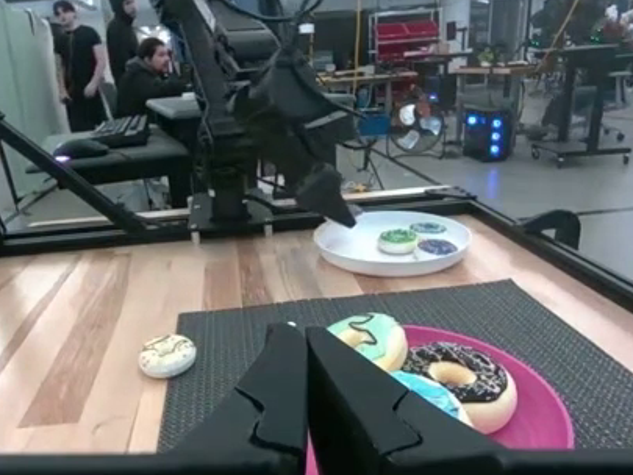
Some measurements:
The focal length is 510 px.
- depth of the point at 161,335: 47.5 centimetres
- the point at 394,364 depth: 34.1 centimetres
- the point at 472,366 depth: 36.3 centimetres
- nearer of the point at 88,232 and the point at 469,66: the point at 88,232
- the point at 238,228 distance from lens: 73.5 centimetres
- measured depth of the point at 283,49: 54.0 centimetres
